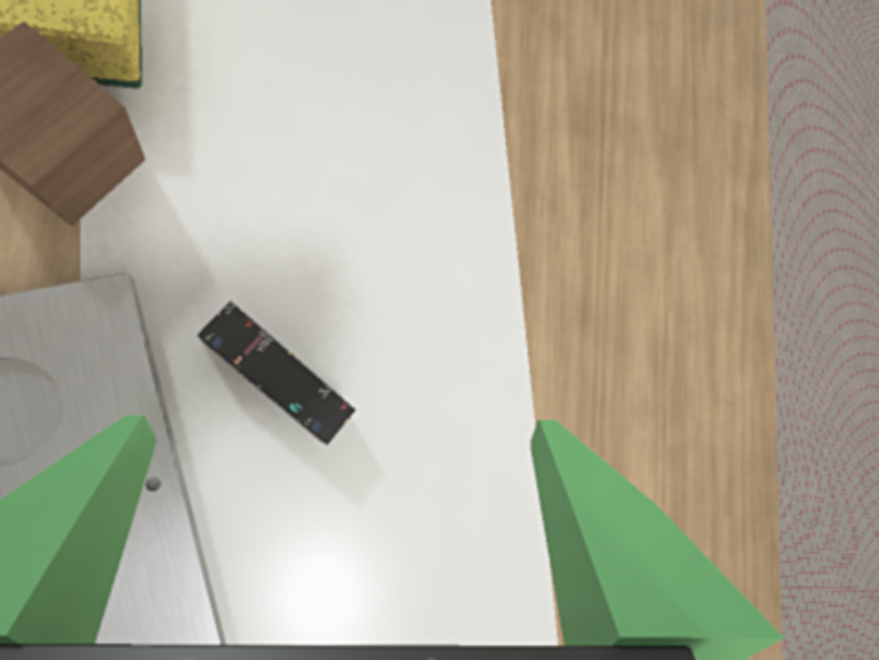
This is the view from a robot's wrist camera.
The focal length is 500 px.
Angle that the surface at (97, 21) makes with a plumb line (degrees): 90
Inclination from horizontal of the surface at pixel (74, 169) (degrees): 90
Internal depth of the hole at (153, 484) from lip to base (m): 0.006
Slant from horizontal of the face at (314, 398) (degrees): 0
